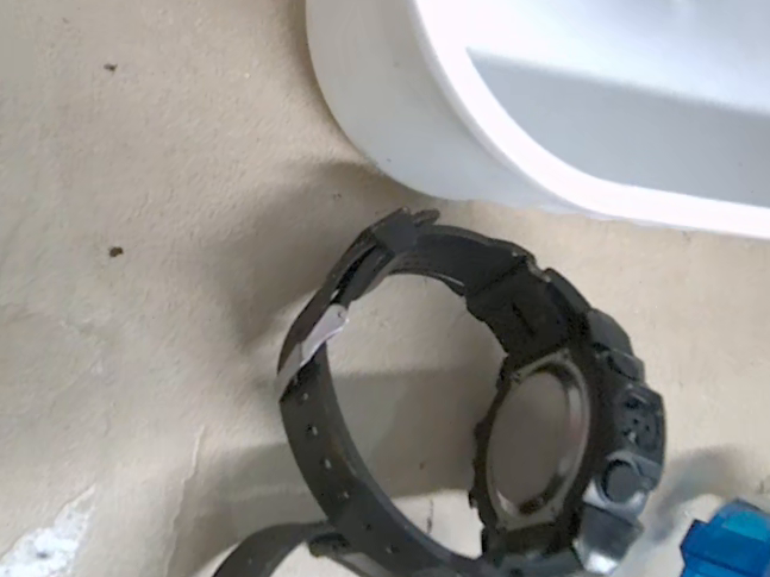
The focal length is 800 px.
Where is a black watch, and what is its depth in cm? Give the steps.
Location: (576, 427)
Endpoints: (306, 306), (634, 537)
Size in the image = √((634 − 306)² + (537 − 306)²) = 401 px
Real size ≈ 7.8 cm
Depth = focal length × real size / size in the image = 800 × 7.8 / 401 = 15.6 cm
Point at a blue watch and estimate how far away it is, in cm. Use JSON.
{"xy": [743, 562], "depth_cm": 21.0}
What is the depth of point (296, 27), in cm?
19.5
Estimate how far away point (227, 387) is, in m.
0.18
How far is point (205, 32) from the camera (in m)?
0.19
